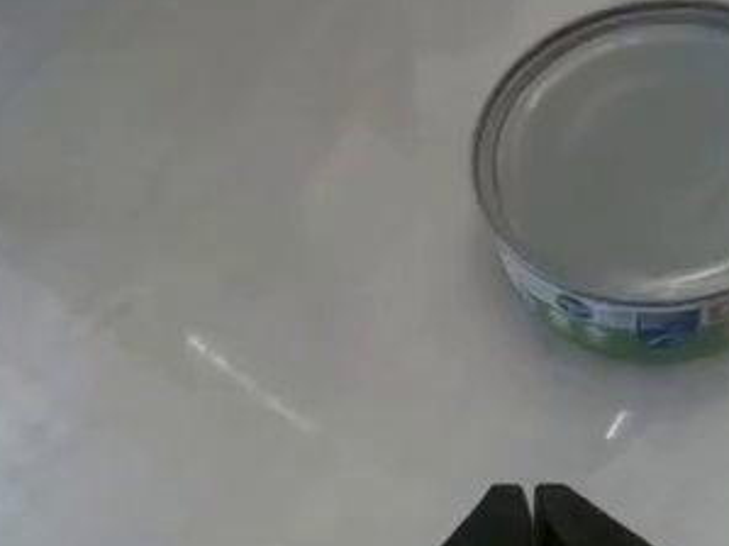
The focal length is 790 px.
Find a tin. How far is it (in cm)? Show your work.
Position in the image: (664, 171)
Opposite edges: (585, 345), (721, 4)
Size in pixels = sqrt((721 - 585)**2 + (345 - 4)**2) = 367 px
Actual size ~ 8.9 cm
Distance = focal length * actual size / size in pixels = 790 * 8.9 / 367 = 19.2 cm
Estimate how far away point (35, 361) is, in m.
0.252
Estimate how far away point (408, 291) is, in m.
0.230
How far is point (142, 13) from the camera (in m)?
0.301
